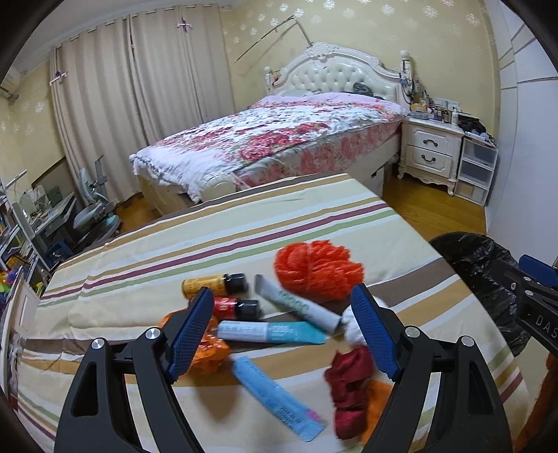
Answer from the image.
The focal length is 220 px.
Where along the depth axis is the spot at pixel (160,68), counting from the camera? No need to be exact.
Approx. 1.8 metres
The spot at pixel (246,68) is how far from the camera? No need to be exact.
Approx. 2.4 metres
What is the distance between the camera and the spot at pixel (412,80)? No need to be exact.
Approx. 1.3 metres
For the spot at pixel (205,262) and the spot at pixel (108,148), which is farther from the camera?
The spot at pixel (108,148)
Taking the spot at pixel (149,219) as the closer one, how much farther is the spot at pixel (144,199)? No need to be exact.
Approx. 0.4 metres
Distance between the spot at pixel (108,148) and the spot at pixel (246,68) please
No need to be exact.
Approx. 2.2 metres
